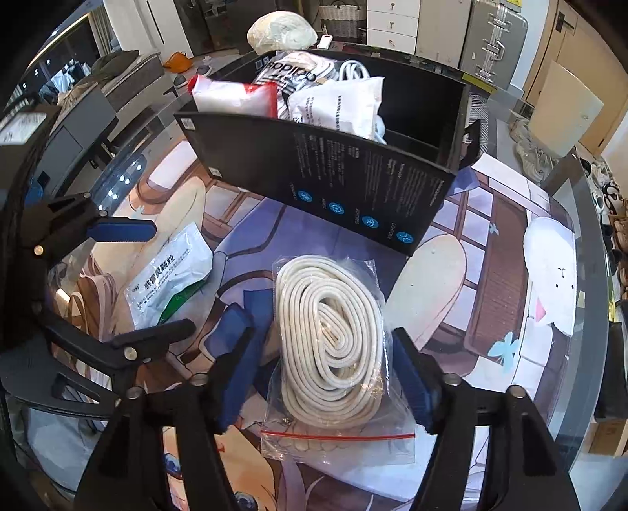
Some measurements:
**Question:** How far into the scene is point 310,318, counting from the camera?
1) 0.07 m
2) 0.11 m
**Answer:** 2)

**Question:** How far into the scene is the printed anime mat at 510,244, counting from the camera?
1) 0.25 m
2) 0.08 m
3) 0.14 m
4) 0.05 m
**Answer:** 3)

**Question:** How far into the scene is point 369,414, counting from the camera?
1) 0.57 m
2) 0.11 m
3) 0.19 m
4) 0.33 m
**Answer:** 2)

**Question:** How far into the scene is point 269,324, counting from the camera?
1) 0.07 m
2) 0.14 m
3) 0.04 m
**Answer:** 2)

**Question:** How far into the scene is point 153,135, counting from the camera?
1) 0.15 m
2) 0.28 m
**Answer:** 2)

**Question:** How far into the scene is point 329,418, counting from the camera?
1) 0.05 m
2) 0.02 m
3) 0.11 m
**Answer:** 3)

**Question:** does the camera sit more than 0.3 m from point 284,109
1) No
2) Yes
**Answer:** 1)

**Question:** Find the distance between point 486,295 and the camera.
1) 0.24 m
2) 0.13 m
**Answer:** 2)

